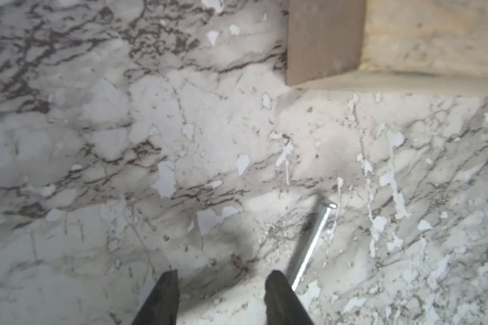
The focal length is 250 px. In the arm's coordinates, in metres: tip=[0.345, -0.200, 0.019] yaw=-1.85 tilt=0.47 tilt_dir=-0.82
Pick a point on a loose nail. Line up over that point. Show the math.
Loose nail: pixel (313, 242)
Spot straight below the gripper: (212, 271)
Offset right in the image ~ 0.046 m
Offset up in the image ~ 0.007 m
Image right, in the arm's axes = (cos(yaw), sin(yaw)) = (cos(-1.85), sin(-1.85)) = (-0.276, -0.961)
Image up, in the arm's axes = (-sin(yaw), cos(yaw)) = (0.961, -0.276)
Move = offset right * image right + offset up * image up = 0.046 * (-0.276, -0.961) + 0.007 * (0.961, -0.276) = (-0.006, -0.046) m
Goal = tip + move = (0.345, -0.200) + (-0.006, -0.046) = (0.339, -0.246) m
Length of the move = sqrt((-0.006)**2 + (-0.046)**2) = 0.046 m
Lined up to begin with (within 0.02 m)? 0.046 >= 0.02, so no
